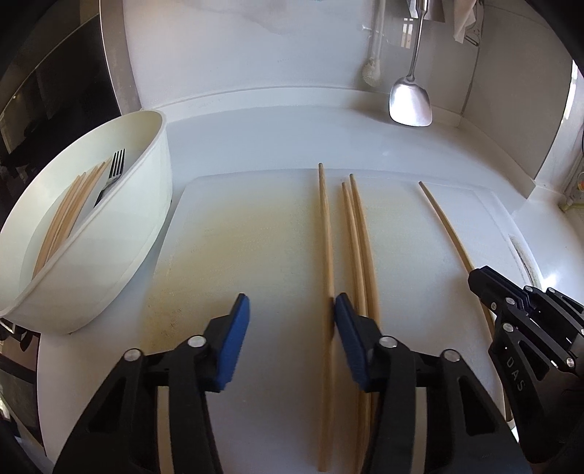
Query: i need the depth for the spot at (123, 301)
Give it in cm. Roughly is fine. Return JSON.
Result: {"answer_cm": 13}
Query: Which is nearer in depth, the spot at (129, 288) or the spot at (257, 135)? Return JSON.
Result: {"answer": "spot at (129, 288)"}
Query: Is the spot at (209, 183) or the spot at (201, 357) the nearer one? Return JSON.
Result: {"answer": "spot at (201, 357)"}
Query: For this image, determine the depth of the spot at (204, 359). Give it in cm. Roughly is fine. Return JSON.
Result: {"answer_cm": 7}
Query: So how far away from us is the spot at (279, 398) in this picture? Give it in cm. Roughly is fine. Return JSON.
Result: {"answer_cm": 10}
Query: What is the distance between the spot at (129, 288) and the spot at (209, 183), measured point to point? Give it in cm. Roughly is fine. Return JSON.
Result: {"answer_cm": 12}
